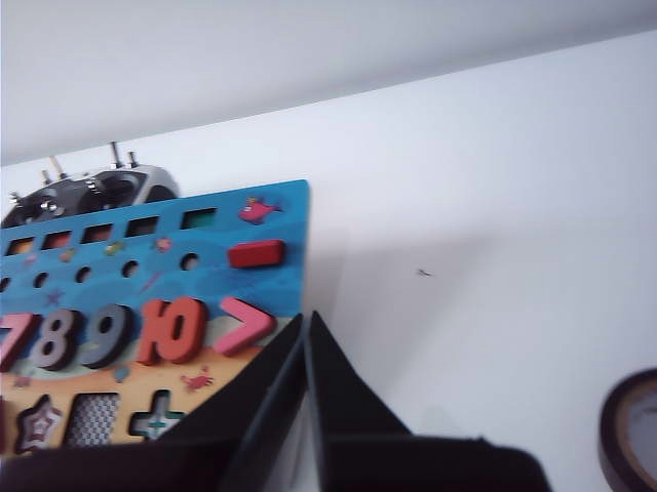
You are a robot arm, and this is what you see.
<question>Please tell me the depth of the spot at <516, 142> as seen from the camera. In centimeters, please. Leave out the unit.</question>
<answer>38</answer>
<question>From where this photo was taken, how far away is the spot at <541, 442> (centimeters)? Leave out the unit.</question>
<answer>21</answer>
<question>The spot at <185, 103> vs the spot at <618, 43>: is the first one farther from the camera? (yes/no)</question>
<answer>Yes.</answer>
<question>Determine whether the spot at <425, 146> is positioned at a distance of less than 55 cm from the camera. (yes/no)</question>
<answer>Yes.</answer>
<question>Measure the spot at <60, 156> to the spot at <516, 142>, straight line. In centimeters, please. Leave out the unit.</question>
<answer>62</answer>
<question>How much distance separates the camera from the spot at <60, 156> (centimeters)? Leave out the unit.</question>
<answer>67</answer>
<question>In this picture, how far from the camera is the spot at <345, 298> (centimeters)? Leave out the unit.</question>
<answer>31</answer>
